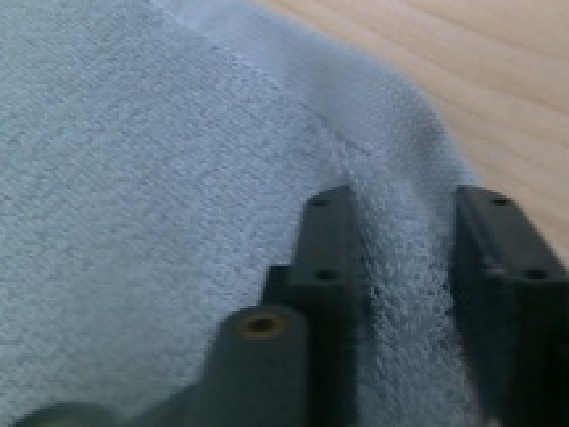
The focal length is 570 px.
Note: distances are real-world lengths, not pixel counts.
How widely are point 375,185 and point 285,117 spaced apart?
28 millimetres

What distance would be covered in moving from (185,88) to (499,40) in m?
0.077

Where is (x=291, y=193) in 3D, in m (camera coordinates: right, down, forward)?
(0.001, -0.004, 0.107)

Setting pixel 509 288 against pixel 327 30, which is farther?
pixel 327 30

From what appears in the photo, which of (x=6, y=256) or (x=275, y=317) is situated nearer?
(x=275, y=317)

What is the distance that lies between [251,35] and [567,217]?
83mm

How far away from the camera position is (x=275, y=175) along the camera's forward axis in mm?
111

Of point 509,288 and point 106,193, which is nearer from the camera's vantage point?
point 509,288

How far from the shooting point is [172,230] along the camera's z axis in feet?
0.350

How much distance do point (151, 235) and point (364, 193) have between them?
3.9cm

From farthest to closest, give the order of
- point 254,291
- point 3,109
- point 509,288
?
point 3,109 > point 254,291 > point 509,288

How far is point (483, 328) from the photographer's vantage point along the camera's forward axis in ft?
0.255

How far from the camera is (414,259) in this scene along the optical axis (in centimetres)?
9.4

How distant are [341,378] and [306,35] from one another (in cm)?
8.7

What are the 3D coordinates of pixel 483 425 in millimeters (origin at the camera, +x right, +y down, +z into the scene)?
(29, 31, 81)

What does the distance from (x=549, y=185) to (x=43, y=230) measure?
0.102 m

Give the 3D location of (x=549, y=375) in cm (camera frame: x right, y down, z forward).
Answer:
(3.4, 2.1, 7.0)

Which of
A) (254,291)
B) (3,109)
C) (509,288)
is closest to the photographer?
(509,288)

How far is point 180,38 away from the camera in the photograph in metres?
0.142

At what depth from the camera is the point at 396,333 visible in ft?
0.294

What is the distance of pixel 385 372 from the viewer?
0.286ft

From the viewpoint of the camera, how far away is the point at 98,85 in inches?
5.37

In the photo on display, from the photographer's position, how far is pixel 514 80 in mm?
130
